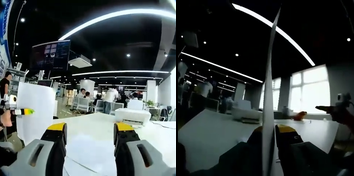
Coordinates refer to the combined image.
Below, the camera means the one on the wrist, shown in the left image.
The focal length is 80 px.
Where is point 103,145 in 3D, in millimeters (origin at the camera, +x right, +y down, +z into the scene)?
(85, 321, 338)

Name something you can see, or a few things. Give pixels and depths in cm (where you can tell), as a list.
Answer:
- white table (170, 143)
- white printer (134, 116): 69.2 cm

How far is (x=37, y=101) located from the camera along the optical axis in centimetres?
28.6

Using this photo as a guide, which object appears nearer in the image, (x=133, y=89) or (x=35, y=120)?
(x=35, y=120)

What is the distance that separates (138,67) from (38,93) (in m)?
4.622

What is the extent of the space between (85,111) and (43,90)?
2.937 m

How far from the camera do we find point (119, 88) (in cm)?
326.2

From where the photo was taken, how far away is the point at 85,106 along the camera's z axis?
3.098 m

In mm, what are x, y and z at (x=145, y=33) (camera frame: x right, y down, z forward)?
(1755, -1705, 1443)

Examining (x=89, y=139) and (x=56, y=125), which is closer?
(x=56, y=125)

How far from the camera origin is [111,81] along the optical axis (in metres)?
5.477

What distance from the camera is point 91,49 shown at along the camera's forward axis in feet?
9.780

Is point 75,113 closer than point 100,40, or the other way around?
point 100,40

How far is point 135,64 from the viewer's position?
3.349 m

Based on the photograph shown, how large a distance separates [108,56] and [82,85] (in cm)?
281.1

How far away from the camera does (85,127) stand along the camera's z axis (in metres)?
0.591

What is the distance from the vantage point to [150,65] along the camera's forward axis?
9.860ft

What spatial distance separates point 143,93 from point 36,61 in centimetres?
614.4
